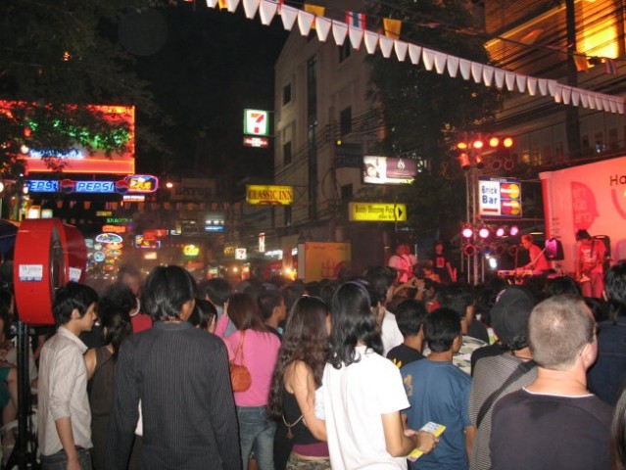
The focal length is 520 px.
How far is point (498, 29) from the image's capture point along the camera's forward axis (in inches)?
827

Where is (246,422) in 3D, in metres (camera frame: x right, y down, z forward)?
(-0.64, 1.79, 4.94)

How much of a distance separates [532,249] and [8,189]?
14400 mm

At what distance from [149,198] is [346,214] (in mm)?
12752

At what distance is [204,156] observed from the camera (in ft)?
174

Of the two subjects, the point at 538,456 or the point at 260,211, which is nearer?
the point at 538,456

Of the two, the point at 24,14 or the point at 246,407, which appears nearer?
the point at 246,407

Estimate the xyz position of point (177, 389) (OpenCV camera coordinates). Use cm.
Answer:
(-83, 95, 317)

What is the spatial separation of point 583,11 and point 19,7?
17.6 meters

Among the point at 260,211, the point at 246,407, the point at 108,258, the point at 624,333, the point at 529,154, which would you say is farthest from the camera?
the point at 108,258

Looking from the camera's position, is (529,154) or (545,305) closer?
(545,305)

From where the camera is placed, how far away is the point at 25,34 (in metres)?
7.57

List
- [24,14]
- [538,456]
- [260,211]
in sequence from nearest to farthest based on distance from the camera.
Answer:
[538,456]
[24,14]
[260,211]

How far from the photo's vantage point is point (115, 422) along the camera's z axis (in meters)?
3.25

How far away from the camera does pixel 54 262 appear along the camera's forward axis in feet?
15.1

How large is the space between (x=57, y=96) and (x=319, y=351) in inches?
283

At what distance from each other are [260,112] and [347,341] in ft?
73.9

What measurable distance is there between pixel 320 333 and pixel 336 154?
661 inches

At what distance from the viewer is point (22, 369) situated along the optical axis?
14.2ft

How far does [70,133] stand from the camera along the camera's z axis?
9.21 meters

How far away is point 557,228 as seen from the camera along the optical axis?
46.3 ft

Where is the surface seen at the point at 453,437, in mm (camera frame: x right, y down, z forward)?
(981, 1417, 3619)

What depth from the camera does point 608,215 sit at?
41.7ft
